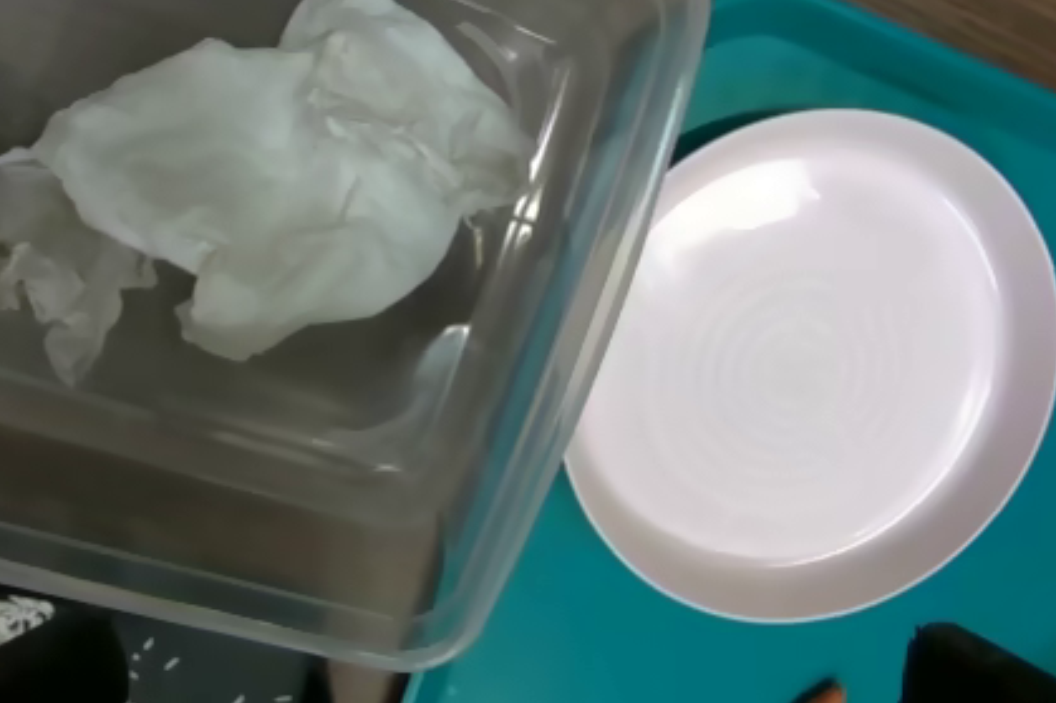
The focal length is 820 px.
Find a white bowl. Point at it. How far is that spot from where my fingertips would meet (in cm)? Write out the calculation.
Where the fingertips would meet: at (509, 652), depth ≈ 9.5 cm
White bowl: at (820, 406), depth ≈ 30.9 cm
Forward = object depth - fingertip depth = 30.9 - 9.5 = 21.4 cm
Right of the fingertips ≈ 11.5 cm
Down from the fingertips ≈ -1.7 cm
Distance = √(forward² + right² + down²) = √(21.4² + 11.5² + (-1.7)²) = 24.4 cm
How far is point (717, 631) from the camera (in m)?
0.33
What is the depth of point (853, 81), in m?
0.28
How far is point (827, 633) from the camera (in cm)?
33.6
